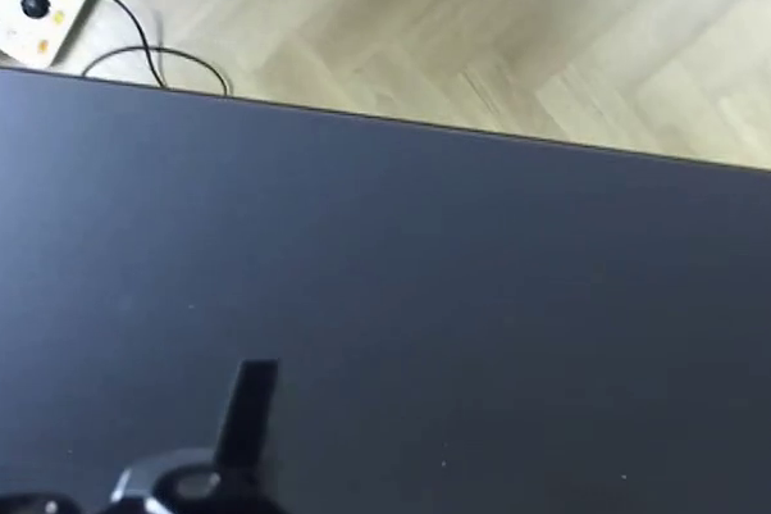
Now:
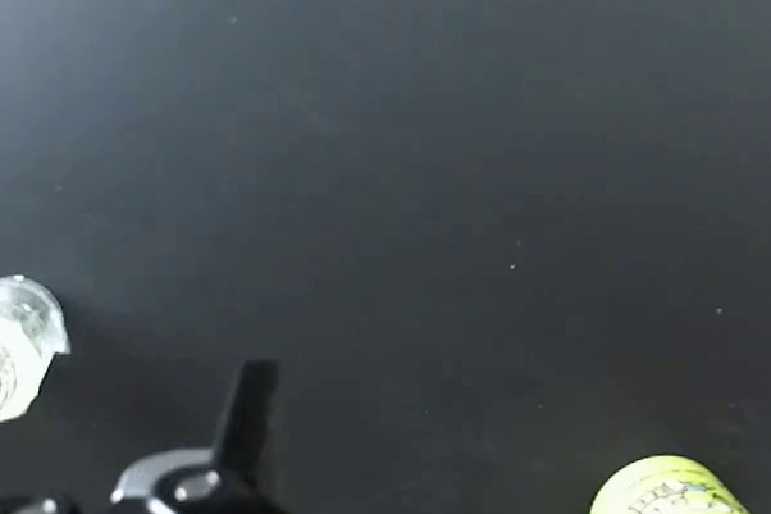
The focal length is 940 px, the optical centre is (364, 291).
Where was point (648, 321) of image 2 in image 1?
[565, 490]
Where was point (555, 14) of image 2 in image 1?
[443, 266]
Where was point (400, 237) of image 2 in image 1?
[346, 451]
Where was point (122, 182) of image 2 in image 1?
[117, 437]
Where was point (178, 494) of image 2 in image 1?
on the gripper
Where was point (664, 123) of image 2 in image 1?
[548, 335]
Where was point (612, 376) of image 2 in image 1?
out of view
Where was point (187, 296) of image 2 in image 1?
out of view
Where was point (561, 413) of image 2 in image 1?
out of view
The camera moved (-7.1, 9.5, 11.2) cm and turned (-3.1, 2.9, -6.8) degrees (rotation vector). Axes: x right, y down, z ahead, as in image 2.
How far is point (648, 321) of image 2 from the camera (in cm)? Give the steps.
In image 1: (565, 490)
Lens distortion: small
With the camera's turn undone = (565, 490) rotated by (3.1, -2.9, 6.8) degrees = (493, 455)
Disparity in x = 493 − 648 = -155 px
Pixels from centre = 493 − 364 = 129 px
Depth = (focal length × move right − pixels from centre × move ahead) ÷ disparity = (940 × (-7.1) − 129 × 11.2) ÷ (-155) = (-6674 − 1444.8) ÷ (-155) = -8118.8 ÷ (-155) = 52.4 cm
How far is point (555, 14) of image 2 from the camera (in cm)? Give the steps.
In image 1: (443, 266)
Lens distortion: small
With the camera's turn undone = (443, 266) rotated by (3.1, -2.9, 6.8) degrees = (401, 222)
Disparity in y = 222 − 14 = 208 px
Pixels from centre = 222 − 291 = -69 px
Depth = (focal length × move down − pixels from centre × move ahead) ÷ disparity = (940 × 9.5 − (-69) × 11.2) ÷ 208 = (8930 − (-772.8)) ÷ 208 = 9702.8 ÷ 208 = 46.6 cm
